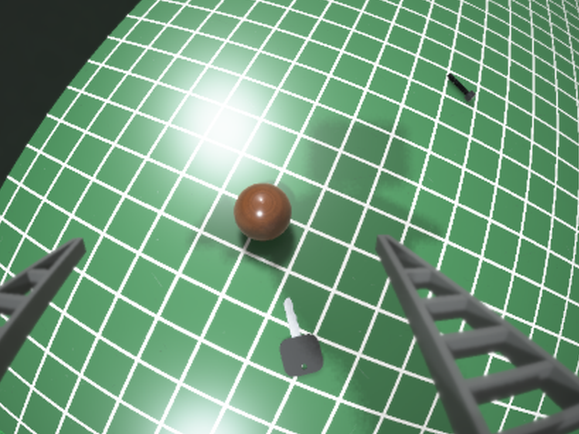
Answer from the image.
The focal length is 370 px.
**Tell me how far the end effector's fingertips are from the ball. [millimeters]**
Around 125 millimetres.

**For a student exercise: find the displacement, in the gripper frame, from the fingertips to the bolt. [millimeters]**
199 millimetres to the right, 32 millimetres up, 232 millimetres forward.

**Left or right: where is the key relative to the jaws?**
Right.

**Does the end effector need a leftward or rightward shift to align with the surface at (329, 10)?**
Right.

**To have my jaws aim straight at the surface at (17, 269), which way in my camera view: up or down?**
Down.

**Horizontal and vertical move so the jaws point at the surface at (397, 417)? [millimeters]**
103 millimetres to the right, 175 millimetres down.

**gripper cam: up or down to line up with the key?**
Down.

**Give the lateral move that would center the gripper on the surface at (17, 269). [millimeters]**
197 millimetres to the left.

